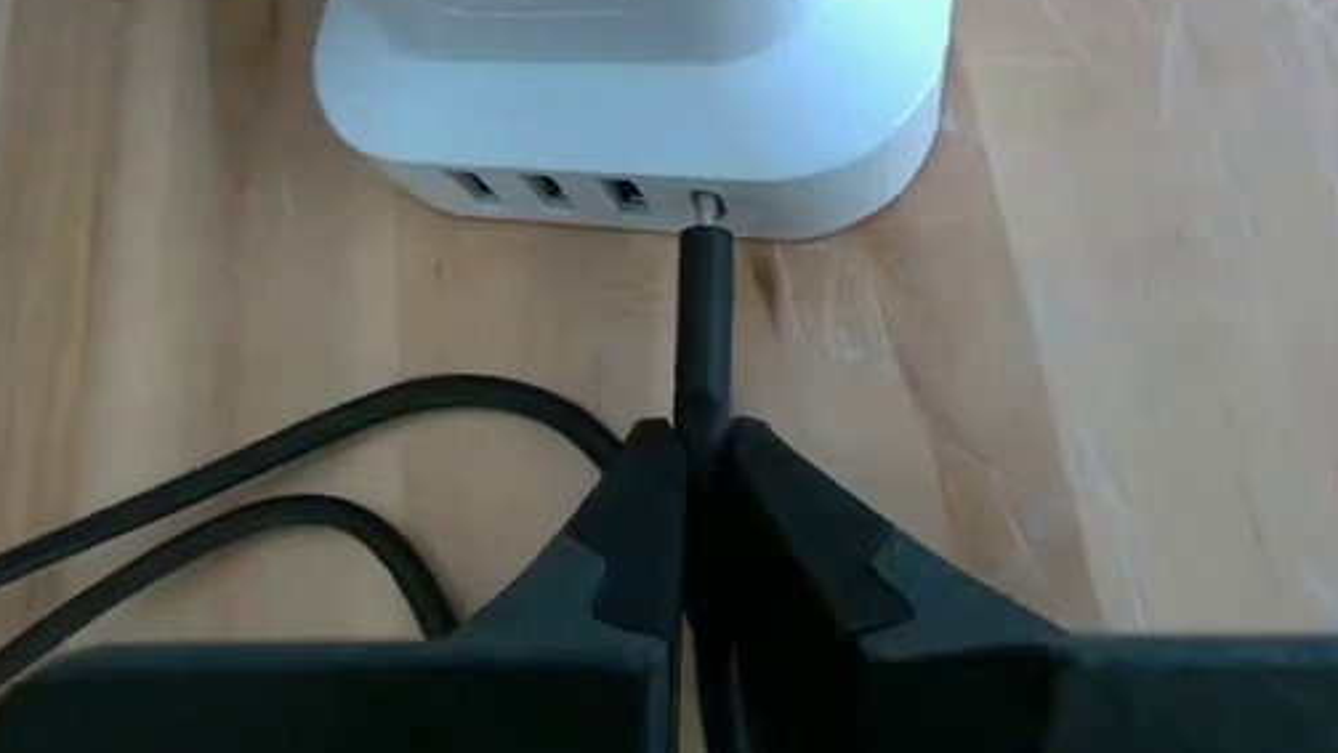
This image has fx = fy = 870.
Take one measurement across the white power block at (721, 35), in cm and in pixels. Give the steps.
True size ≈ 7.8 cm
Edges: (323, 35), (948, 35)
Size in the image = 948 - 323 = 625 px
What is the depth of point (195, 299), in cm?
13.8
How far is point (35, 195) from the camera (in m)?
0.155
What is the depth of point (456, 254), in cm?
12.5
